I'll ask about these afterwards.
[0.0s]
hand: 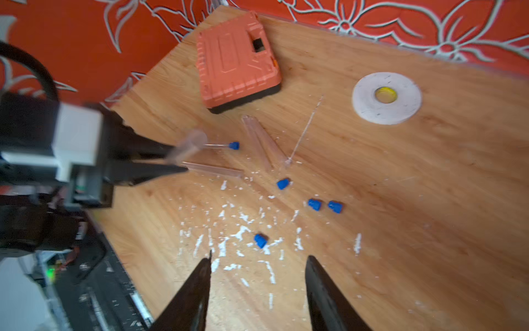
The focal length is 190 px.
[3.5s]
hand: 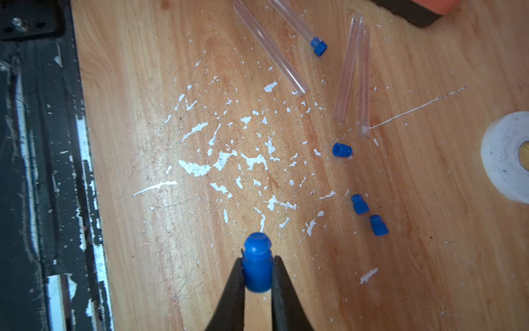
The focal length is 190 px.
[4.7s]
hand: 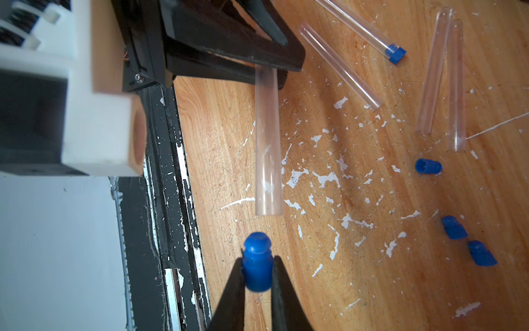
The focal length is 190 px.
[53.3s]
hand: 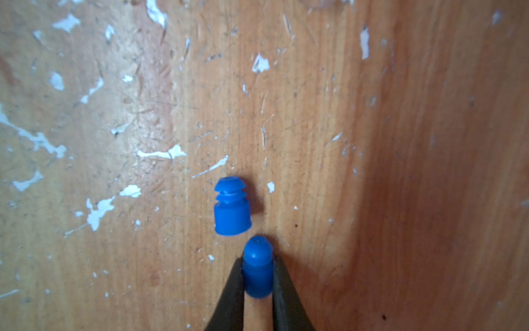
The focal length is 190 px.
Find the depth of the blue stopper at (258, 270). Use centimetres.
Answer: Around 8.4cm.
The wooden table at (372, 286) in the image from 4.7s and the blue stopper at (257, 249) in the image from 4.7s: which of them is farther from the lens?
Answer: My answer is the wooden table.
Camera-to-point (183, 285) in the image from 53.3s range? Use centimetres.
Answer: Roughly 10.2cm from the viewpoint.
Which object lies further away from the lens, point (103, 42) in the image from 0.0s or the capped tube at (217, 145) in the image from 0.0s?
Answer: I think point (103, 42) in the image from 0.0s.
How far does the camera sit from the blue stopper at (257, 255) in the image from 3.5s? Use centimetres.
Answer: Roughly 8.6cm from the viewpoint.
